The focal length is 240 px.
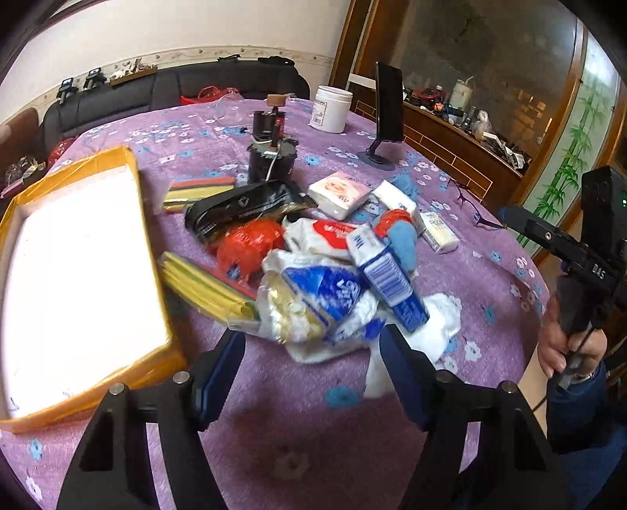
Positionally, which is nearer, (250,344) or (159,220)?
(250,344)

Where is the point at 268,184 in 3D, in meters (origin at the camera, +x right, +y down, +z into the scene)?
(-0.042, -0.075, 0.216)

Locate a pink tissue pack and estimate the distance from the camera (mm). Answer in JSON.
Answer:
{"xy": [339, 192], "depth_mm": 274}

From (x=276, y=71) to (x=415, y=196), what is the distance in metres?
1.53

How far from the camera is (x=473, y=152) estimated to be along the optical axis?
2.587ft

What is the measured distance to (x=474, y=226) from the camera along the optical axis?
1.185 ft

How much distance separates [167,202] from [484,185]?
1113mm

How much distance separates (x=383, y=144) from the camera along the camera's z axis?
20.08 inches

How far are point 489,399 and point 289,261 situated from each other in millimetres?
119

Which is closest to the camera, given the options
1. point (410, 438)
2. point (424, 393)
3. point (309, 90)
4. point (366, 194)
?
point (424, 393)

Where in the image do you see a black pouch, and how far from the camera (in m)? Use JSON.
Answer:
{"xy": [243, 208], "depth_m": 0.211}

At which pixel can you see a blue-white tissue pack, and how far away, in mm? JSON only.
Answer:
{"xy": [388, 275], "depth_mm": 133}

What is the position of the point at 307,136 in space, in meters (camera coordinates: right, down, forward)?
(-0.010, -0.262, 0.447)

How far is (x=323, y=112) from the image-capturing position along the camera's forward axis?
0.47 m

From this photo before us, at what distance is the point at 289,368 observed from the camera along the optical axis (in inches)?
6.00

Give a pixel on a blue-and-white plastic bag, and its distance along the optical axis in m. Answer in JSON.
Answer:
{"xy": [321, 306], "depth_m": 0.117}

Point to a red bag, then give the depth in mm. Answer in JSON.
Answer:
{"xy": [251, 243], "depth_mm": 180}

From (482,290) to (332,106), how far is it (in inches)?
18.40

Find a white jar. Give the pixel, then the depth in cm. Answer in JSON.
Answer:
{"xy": [331, 110], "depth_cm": 45.9}

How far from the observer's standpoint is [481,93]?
739 mm

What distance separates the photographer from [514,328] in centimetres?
21.4

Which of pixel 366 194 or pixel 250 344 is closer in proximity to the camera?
pixel 250 344

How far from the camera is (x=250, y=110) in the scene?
529mm
